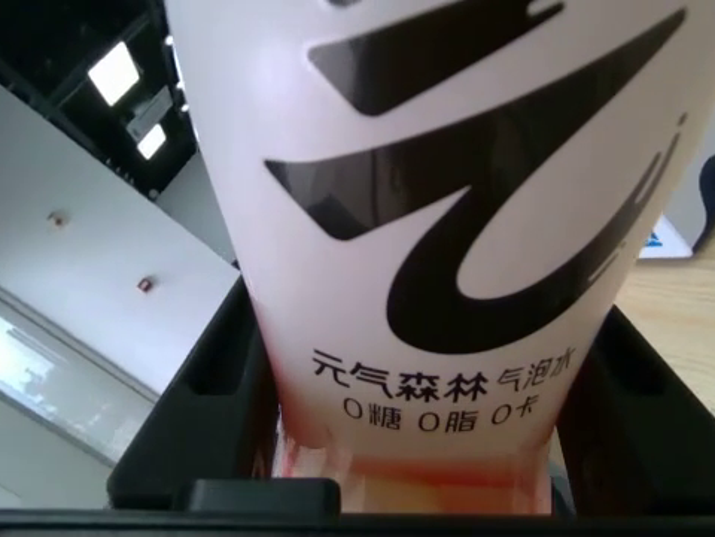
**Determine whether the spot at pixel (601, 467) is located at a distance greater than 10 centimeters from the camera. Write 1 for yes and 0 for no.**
0

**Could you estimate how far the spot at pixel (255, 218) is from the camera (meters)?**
About 0.064 meters.

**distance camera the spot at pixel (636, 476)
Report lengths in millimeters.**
About 67 millimeters.

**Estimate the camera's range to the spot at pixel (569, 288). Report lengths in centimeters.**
About 6.3 centimeters.

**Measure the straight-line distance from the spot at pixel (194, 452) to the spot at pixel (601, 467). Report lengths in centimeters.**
About 6.4 centimeters.

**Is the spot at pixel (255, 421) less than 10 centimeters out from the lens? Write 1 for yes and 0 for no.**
1

